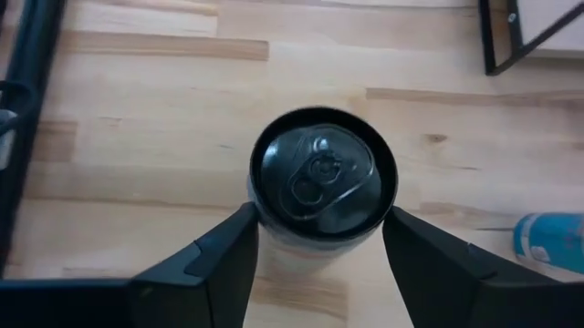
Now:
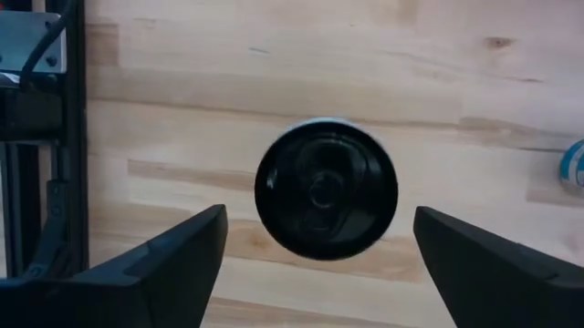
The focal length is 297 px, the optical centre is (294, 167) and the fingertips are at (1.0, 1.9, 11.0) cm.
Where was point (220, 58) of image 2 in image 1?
[185, 154]
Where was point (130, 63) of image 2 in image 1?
[86, 159]
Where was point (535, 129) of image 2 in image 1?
[484, 211]
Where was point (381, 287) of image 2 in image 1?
out of view
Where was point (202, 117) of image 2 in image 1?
[160, 215]
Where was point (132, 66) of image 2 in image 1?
[87, 163]
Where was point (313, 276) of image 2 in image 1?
out of view
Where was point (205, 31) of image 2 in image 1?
[172, 129]
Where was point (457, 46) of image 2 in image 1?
[404, 141]
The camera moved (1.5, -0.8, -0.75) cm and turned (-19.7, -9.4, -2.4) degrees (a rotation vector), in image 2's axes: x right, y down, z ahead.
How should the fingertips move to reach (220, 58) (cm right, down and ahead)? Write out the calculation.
In image 1: (185, 154)
Lens distortion: small
With the camera's turn undone = (185, 154) rotated by (19.7, 9.4, 2.4) degrees = (235, 45)
Parallax in x = 235 - 220 = 15 px
Pixels from centre = 235 - 294 = -59 px
Depth = (focal length * move right - pixels from centre * move ahead) / parallax = (297 * 1.5 - (-59) * (-0.75)) / 15 = (445.5 - 44.25) / 15 = 401.25 / 15 = 26.8 cm
Right of the camera = (x - centre x) * depth / focal length = (220 - 294) * 26.8 / 297 = -6.7 cm
Down from the camera = (y - centre y) * depth / focal length = (58 - 167) * 26.8 / 297 = -9.8 cm
Offset = (right, down, depth) - fingertips = (-6.7, -9.8, 26.8) - (1.0, 1.9, 11.0) = (-7.7, -11.7, 15.8) cm
If I closed now, would that point be between the fingertips? no
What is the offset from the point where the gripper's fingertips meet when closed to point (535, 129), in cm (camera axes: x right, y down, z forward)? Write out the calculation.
In image 1: (484, 211)
Lens distortion: small
With the camera's turn undone = (484, 211) rotated by (19.7, 9.4, 2.4) degrees = (562, 117)
Parallax in x = 562 - 535 = 27 px
Pixels from centre = 562 - 294 = 268 px
Depth = (focal length * move right - pixels from centre * move ahead) / parallax = (297 * 1.5 - 268 * (-0.75)) / 27 = (445.5 - (-201)) / 27 = 646.5 / 27 = 23.9 cm
Right of the camera: about 19.6 cm
Down from the camera: about -3.1 cm
Offset = (right, down, depth) - fingertips = (19.6, -3.1, 23.9) - (1.0, 1.9, 11.0) = (18.6, -5.0, 12.9) cm
If I closed now, would that point be between the fingertips? no
